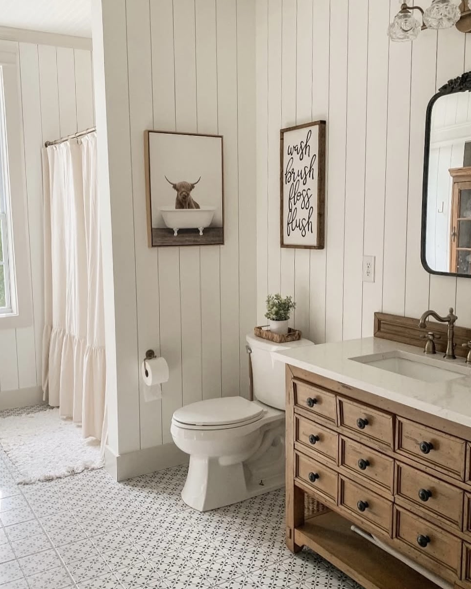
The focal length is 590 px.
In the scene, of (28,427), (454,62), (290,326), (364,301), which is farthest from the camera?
(28,427)

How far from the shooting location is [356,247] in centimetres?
270

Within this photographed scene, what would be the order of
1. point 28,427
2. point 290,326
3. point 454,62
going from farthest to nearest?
point 28,427 > point 290,326 > point 454,62

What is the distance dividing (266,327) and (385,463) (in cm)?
139

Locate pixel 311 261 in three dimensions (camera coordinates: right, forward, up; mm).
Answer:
(387, 2986, 167)

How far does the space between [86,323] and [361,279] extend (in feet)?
5.81

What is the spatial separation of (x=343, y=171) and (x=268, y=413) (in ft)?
3.97

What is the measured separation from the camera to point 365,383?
6.16 feet

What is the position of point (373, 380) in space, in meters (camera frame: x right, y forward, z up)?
(0.44, 1.90, -0.28)

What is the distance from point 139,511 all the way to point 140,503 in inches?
3.2

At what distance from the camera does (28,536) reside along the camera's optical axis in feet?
8.22

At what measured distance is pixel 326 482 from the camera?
216cm

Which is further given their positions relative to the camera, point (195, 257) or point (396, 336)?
point (195, 257)

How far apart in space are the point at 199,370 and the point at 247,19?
195 centimetres

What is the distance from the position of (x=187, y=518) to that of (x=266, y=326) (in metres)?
1.05

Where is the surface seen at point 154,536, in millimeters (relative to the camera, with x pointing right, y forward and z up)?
(-347, 2504, -1030)

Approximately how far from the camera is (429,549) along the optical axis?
1.76 metres

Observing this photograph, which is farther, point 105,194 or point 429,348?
point 105,194

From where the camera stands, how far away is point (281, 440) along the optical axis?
3.01m

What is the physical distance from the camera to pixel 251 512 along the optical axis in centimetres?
272

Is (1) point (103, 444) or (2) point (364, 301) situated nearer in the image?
(2) point (364, 301)

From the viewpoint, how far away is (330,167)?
2.82 m

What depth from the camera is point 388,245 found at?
253 centimetres
